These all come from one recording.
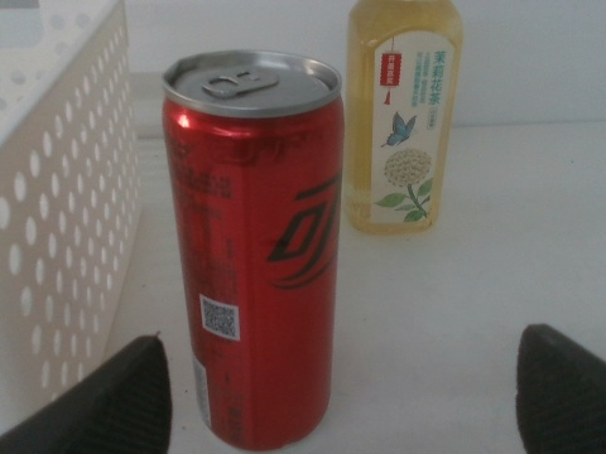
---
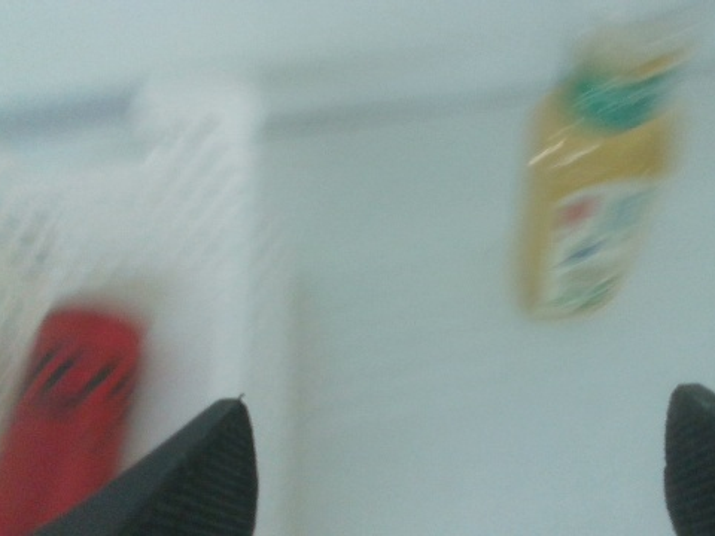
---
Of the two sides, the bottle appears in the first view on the right.
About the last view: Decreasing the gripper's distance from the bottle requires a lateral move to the right.
